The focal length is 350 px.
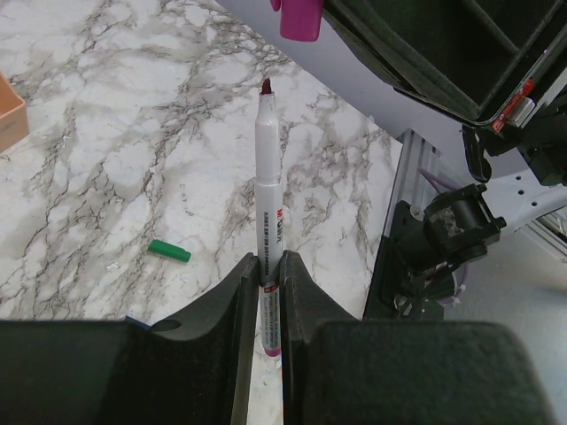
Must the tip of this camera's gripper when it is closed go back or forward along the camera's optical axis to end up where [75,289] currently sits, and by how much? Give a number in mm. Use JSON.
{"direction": "forward", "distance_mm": 152}

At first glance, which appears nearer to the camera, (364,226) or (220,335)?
(220,335)

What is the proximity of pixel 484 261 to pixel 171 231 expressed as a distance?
0.547 meters

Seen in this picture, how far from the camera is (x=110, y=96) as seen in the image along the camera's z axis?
0.411 metres

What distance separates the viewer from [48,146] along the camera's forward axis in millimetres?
348

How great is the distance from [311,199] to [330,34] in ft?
1.081

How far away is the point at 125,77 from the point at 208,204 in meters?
0.199

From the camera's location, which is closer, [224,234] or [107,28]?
[224,234]

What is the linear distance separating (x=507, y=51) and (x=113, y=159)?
1.213 ft

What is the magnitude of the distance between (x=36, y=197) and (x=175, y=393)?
1.159 ft

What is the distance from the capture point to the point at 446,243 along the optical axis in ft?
1.389

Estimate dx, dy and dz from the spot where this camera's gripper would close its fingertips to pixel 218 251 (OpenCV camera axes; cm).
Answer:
(-6.8, 2.0, 23.5)

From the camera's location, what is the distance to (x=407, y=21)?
3.88 inches

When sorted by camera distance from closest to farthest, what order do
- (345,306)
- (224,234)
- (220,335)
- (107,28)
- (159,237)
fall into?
1. (220,335)
2. (159,237)
3. (224,234)
4. (345,306)
5. (107,28)

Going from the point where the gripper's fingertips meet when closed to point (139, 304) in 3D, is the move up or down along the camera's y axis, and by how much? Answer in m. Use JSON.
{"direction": "down", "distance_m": 0.062}

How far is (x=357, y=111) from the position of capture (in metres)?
0.663

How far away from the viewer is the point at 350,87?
2.219ft

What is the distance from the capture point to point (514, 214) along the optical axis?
0.389 m

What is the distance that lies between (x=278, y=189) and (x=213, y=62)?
48.2 cm

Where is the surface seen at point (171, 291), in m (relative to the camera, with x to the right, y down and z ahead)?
(-0.113, 0.073, 0.340)

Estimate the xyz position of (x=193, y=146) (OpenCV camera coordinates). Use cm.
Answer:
(-11.7, -8.9, 43.6)

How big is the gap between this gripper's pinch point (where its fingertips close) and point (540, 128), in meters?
0.177

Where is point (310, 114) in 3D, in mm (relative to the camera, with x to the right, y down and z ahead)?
(40, -173, 586)

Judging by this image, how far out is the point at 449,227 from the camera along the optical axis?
0.423m

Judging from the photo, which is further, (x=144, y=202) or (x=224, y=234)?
(x=224, y=234)

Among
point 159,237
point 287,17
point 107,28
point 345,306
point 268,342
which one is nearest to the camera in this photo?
point 287,17

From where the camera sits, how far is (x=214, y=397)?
0.202ft
